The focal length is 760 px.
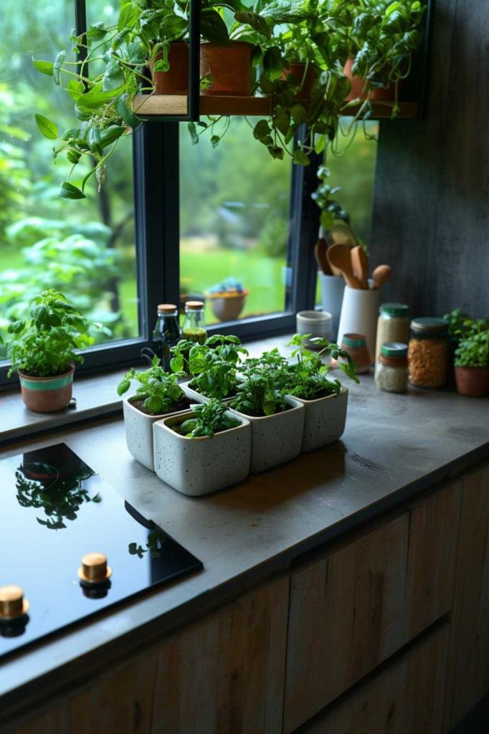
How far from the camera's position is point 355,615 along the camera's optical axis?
1.45m

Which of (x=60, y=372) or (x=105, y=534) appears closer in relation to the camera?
(x=105, y=534)

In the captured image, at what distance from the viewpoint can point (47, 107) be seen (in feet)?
6.87

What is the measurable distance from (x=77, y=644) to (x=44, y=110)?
5.02 ft

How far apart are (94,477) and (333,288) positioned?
3.38 ft

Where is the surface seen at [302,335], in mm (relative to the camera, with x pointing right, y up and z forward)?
(158, 86, 2049)

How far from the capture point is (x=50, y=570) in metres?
1.17

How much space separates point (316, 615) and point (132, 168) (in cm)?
118

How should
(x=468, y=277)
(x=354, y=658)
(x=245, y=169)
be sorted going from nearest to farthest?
1. (x=354, y=658)
2. (x=468, y=277)
3. (x=245, y=169)

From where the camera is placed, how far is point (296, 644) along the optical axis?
134 cm

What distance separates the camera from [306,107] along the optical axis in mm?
1720

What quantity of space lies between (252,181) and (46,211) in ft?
3.98

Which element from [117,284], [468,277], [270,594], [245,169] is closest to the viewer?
[270,594]

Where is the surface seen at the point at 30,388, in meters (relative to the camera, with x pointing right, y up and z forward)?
(-0.46, -0.05, 1.63)

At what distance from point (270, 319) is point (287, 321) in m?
0.07

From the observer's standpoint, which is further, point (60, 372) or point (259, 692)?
point (60, 372)

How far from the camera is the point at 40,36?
1.74 meters

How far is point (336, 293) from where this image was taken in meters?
2.22

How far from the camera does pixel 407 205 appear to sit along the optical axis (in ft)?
7.10

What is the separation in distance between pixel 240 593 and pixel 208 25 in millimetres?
1014

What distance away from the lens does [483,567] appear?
5.90 feet

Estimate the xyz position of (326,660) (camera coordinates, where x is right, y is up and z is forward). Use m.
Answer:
(0.15, -0.55, 1.42)

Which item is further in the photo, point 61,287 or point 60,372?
point 61,287
